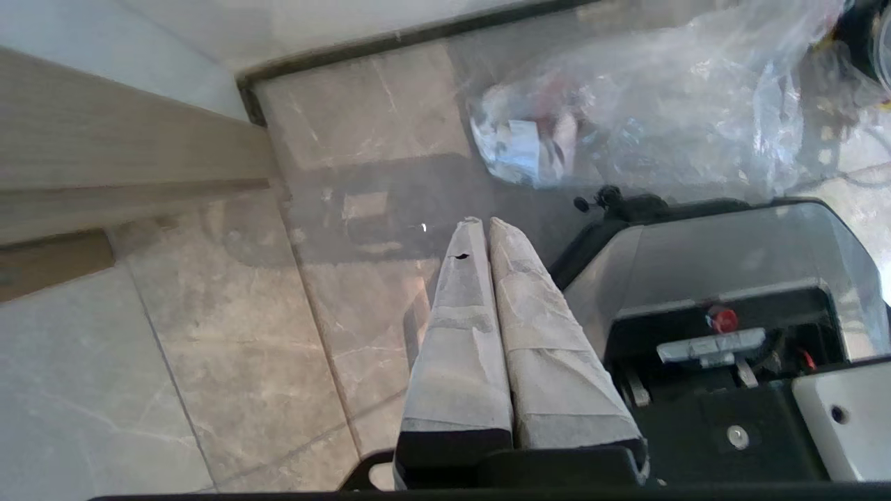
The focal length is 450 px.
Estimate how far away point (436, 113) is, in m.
0.685
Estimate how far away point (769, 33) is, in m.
0.507
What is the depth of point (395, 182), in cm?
69.7
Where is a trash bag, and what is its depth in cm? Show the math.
Location: (657, 112)
Edge pixels: (469, 103), (799, 100)
Size in pixels = √((799 - 469)² + (103 - 100)²) = 330 px
Actual size ≈ 40.5 cm
Depth = focal length × actual size / size in pixels = 450 × 40.5 / 330 = 55.2 cm
